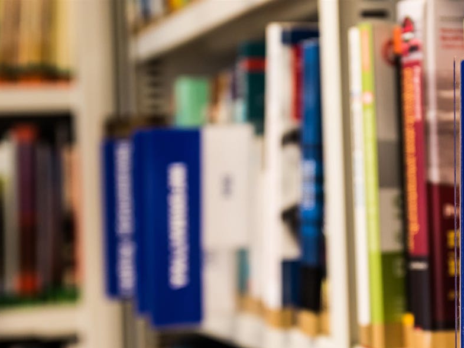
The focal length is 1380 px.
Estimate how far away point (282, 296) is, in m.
1.191
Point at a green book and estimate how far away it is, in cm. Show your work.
Pixel: (382, 185)
Endpoints: (375, 22), (389, 347)
Size in pixels = √((389 - 375)² + (347 - 22)²) = 325 px
Real size ≈ 23.4 cm
Depth = focal length · real size / size in pixels = 1380 · 23.4 / 325 = 99.4 cm
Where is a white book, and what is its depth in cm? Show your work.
Pixel: (358, 178)
Endpoints: (353, 26), (364, 326)
Size in pixels = √((364 - 353)² + (326 - 26)²) = 300 px
Real size ≈ 22.0 cm
Depth = focal length · real size / size in pixels = 1380 · 22.0 / 300 = 101.2 cm
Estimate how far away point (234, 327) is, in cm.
134.7
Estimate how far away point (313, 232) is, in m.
1.134
